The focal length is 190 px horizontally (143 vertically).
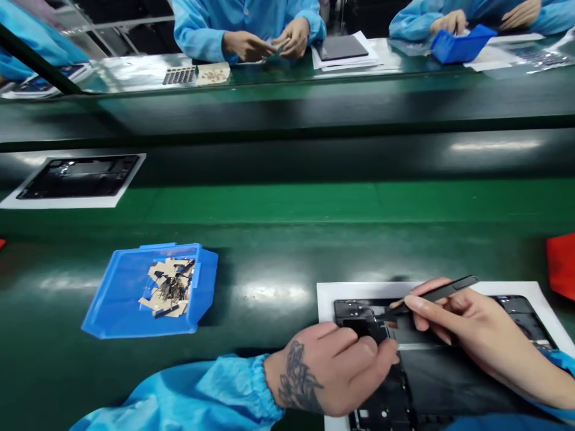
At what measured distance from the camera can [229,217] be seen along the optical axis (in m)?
0.36

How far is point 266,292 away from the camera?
27.8cm

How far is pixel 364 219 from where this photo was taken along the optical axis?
322 millimetres

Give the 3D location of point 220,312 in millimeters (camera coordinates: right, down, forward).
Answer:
(-95, 184, 276)

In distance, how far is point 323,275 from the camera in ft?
0.91

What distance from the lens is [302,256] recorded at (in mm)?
299

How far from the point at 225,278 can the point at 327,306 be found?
0.16 m

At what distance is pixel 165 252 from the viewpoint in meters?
0.33

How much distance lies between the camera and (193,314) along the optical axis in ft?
0.74

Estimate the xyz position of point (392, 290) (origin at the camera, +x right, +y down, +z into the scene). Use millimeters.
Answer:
(144, 137, 252)

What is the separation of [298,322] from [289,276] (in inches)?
2.97

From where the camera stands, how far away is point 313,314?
0.26 m

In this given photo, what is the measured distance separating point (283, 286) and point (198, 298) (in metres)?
0.11

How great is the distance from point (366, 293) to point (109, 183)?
60.2 cm

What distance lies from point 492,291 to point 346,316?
0.646 feet

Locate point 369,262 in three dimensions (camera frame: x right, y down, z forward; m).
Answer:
(0.125, 0.095, 0.279)

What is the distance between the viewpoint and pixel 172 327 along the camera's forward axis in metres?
0.24
